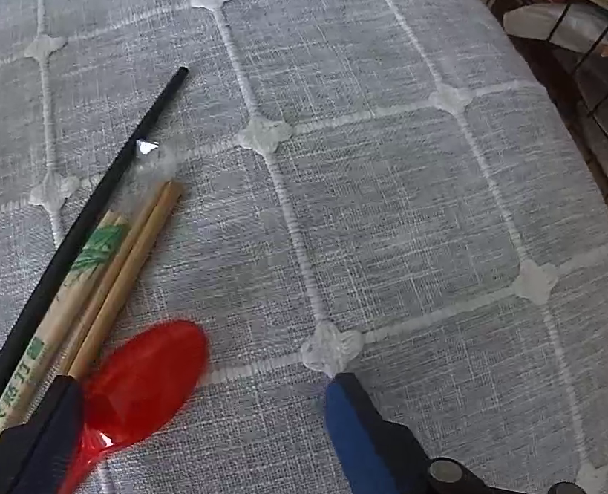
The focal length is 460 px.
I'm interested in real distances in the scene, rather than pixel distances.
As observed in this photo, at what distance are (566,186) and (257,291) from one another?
0.392 ft

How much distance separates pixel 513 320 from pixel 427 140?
0.064 meters

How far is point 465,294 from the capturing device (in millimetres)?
133

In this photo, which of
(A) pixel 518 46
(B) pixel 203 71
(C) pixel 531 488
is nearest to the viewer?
(C) pixel 531 488

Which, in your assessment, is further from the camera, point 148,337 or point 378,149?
point 378,149

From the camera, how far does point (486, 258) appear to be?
5.40 inches

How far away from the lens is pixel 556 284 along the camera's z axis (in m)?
0.136

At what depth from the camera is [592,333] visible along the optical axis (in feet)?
0.431

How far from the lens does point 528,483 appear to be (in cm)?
11.5

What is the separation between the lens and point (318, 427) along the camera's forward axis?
0.389 feet

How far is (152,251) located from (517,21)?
314 millimetres

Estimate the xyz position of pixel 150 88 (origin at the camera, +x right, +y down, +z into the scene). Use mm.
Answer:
(-51, -56, 146)

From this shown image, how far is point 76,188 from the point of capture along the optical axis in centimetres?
13.2

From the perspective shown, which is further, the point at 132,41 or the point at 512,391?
the point at 132,41

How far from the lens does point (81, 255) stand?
0.403 ft

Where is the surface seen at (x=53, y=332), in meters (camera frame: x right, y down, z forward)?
(-0.070, 0.024, 0.114)

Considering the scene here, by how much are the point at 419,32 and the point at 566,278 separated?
0.105 m

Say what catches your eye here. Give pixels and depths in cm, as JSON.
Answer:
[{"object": "red plastic spoon", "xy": [145, 389], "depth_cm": 11.1}, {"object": "black chopstick", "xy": [85, 226], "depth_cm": 12.6}]
